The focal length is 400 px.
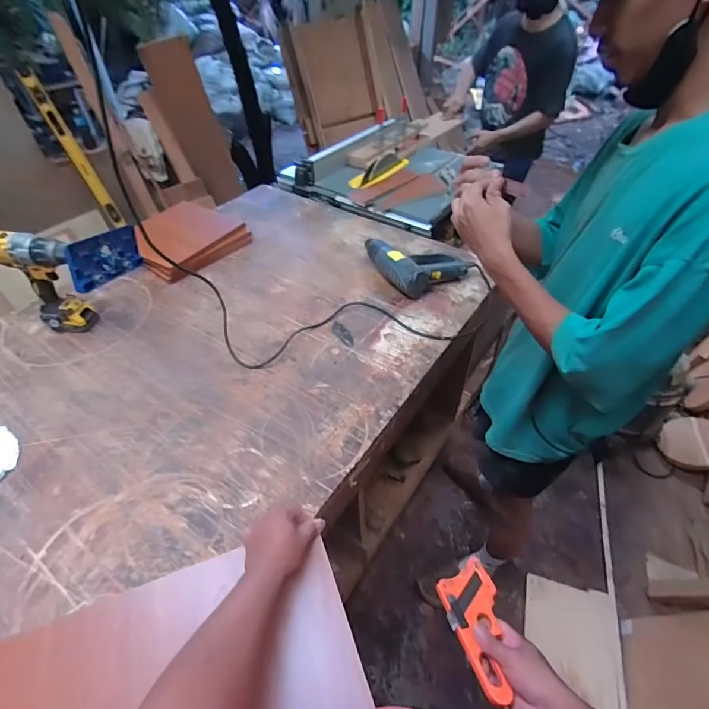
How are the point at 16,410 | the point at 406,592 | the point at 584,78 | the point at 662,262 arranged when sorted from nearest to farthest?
the point at 662,262 → the point at 16,410 → the point at 406,592 → the point at 584,78

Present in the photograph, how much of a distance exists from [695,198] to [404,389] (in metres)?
0.542

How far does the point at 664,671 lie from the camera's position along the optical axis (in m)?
1.073

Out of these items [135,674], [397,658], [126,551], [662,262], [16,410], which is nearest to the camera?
[662,262]

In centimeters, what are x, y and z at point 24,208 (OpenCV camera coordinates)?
(-139.5, -61.5, 169.8)

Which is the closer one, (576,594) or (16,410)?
(16,410)

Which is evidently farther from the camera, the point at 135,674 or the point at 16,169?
the point at 16,169

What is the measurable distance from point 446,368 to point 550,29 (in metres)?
1.601

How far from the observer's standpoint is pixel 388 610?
1.290 metres

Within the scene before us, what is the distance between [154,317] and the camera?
1.024m

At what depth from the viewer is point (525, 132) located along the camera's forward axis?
180.5 cm

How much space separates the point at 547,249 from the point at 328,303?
1.695 ft

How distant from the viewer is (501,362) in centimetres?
87.9

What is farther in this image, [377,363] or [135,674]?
[377,363]

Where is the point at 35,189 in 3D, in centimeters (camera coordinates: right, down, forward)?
(-134.8, -70.0, 170.2)

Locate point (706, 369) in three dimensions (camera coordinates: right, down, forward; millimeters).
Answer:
(1670, 72, 1910)

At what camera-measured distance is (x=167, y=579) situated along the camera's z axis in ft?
1.897

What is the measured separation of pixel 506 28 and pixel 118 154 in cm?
186.3

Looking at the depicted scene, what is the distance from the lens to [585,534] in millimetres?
1440

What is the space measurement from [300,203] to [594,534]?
5.169ft

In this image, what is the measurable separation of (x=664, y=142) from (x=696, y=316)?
221 millimetres

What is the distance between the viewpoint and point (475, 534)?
1.460 meters

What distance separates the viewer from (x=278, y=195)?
1476 millimetres
